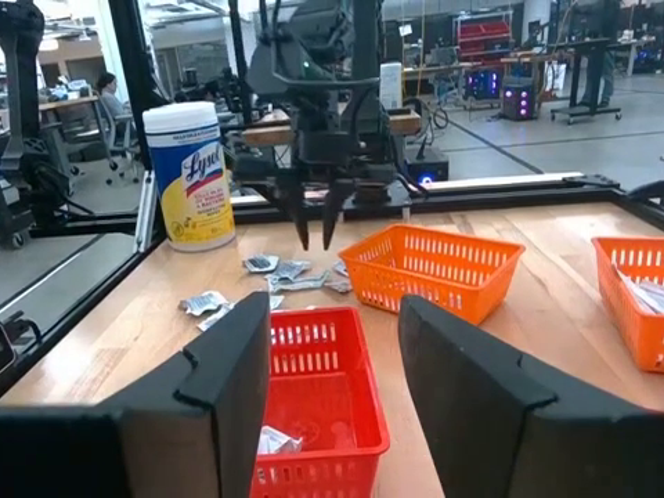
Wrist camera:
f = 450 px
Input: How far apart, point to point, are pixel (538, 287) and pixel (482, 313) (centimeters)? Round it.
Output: 13 centimeters
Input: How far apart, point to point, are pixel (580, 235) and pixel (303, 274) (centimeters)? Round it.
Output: 41 centimeters
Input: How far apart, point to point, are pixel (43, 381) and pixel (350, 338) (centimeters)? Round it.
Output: 31 centimeters
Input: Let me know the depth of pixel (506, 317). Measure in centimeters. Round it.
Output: 49 centimeters
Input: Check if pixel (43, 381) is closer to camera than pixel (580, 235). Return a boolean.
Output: true
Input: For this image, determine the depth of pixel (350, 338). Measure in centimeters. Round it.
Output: 38 centimeters
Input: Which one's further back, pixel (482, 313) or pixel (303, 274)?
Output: pixel (303, 274)
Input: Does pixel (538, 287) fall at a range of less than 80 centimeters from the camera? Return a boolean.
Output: true
